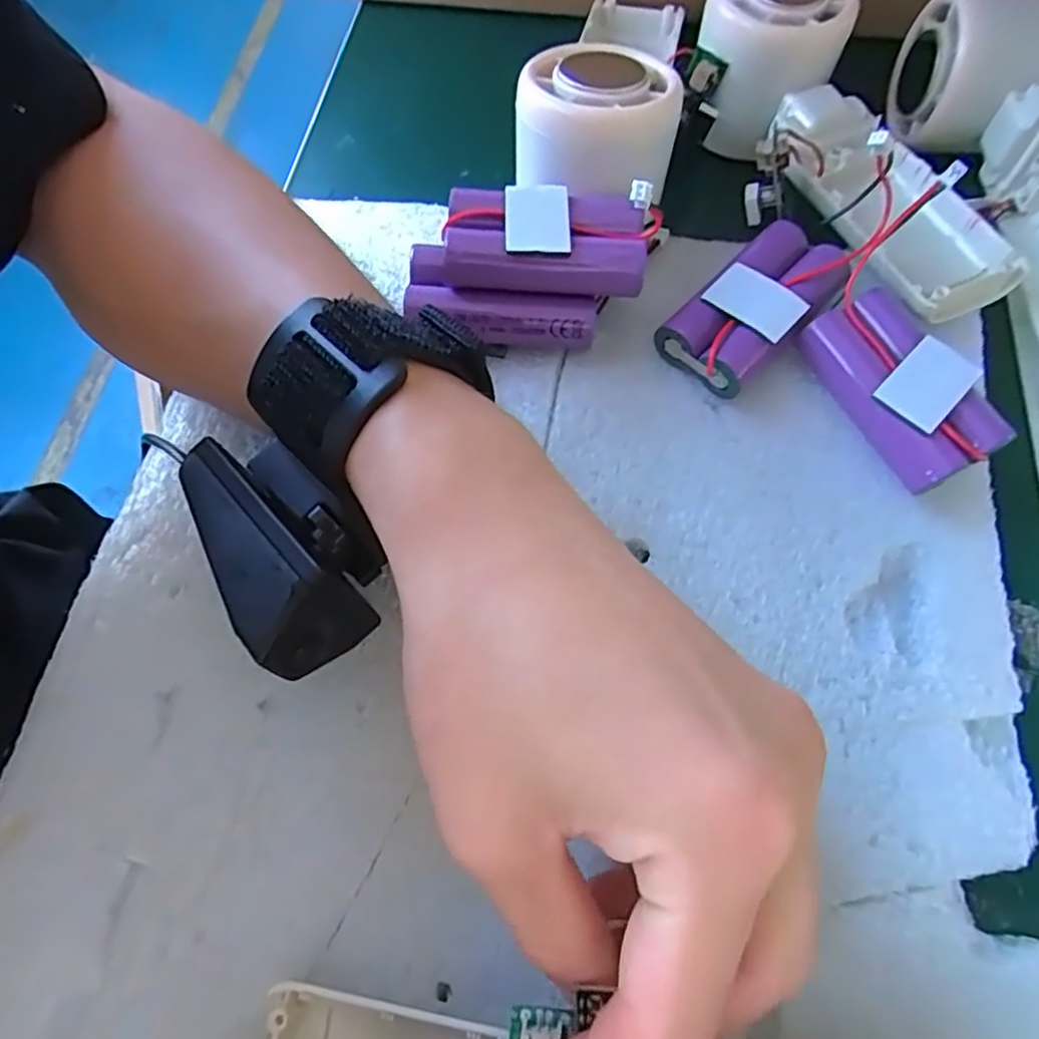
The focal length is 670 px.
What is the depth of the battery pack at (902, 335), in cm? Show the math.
Edge pixels: (832, 308), (965, 467)
Real size ≈ 6.8 cm
Size in pixels = √((965 - 832)² + (467 - 308)²) = 207 px
Distance from the camera = focal length · real size / size in pixels = 670 · 6.8 / 207 = 22.0 cm
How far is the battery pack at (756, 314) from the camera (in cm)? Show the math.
Edge pixels: (700, 381), (835, 245)
Real size ≈ 6.7 cm
Size in pixels = √((835 - 700)² + (381 - 245)²) = 192 px
Distance from the camera = focal length · real size / size in pixels = 670 · 6.7 / 192 = 23.4 cm
